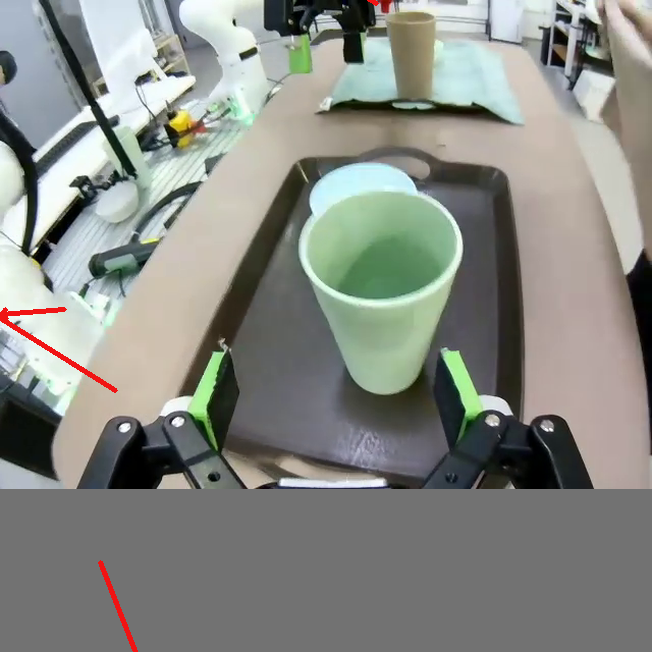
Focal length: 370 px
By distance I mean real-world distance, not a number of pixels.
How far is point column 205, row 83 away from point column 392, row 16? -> 3.43 m.
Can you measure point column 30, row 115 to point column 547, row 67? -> 4.32 m.
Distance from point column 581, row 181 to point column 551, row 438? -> 0.49 m.
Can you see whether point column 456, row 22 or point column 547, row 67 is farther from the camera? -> Point column 456, row 22.
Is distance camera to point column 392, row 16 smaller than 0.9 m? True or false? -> True.
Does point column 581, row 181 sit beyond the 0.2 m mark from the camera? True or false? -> True.
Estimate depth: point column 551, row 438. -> 0.08 m.
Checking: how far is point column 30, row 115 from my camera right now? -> 1.91 m.
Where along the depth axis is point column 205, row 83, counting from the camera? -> 3.38 m.
